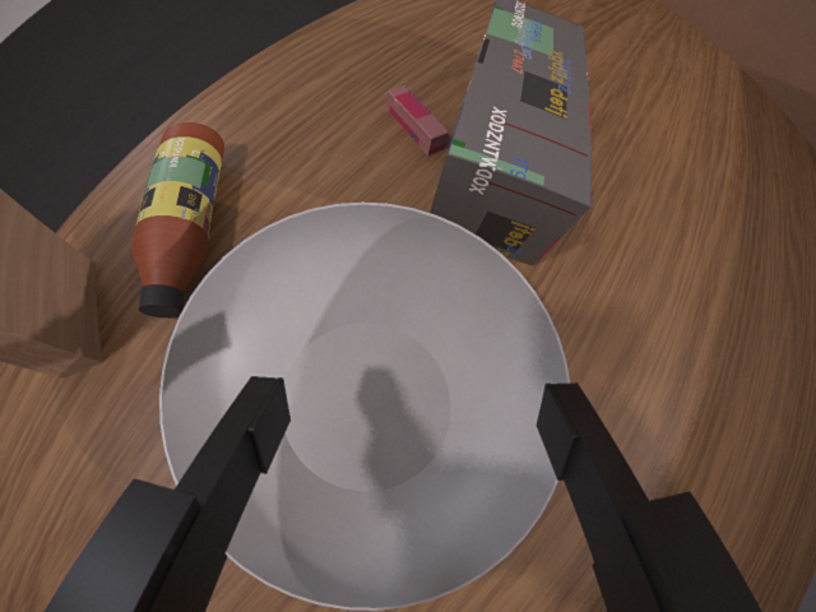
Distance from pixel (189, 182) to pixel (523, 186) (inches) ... 8 inches
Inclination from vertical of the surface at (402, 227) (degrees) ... 14 deg
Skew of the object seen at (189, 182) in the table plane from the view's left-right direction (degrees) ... 85 deg
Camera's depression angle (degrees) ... 72 deg
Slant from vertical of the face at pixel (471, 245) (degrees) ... 6 deg
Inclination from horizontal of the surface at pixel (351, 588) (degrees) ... 75 deg
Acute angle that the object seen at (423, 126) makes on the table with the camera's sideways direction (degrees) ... 57 deg
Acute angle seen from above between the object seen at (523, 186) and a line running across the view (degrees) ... 74 deg
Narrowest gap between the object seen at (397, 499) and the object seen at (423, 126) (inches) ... 4 inches
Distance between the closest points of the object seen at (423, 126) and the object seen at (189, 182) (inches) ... 5 inches
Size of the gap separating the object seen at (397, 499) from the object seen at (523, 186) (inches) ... 1 inch
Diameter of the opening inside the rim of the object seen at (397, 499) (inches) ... 8 inches
